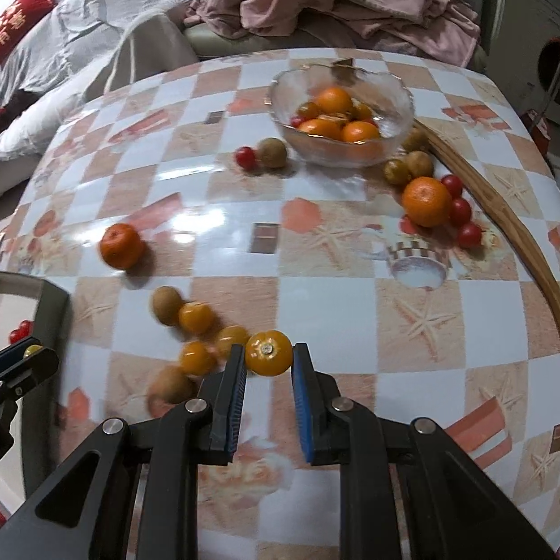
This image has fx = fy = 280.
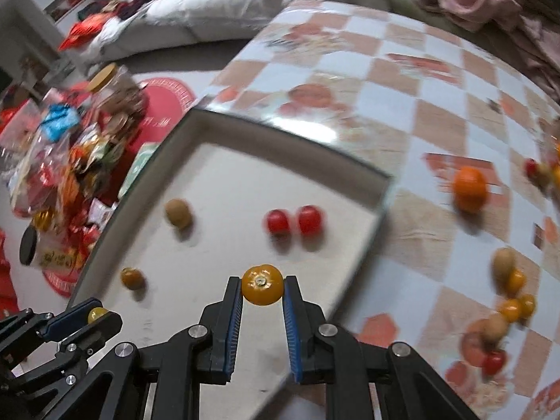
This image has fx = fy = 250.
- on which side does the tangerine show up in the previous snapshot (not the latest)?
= right
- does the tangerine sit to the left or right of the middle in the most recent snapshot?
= right
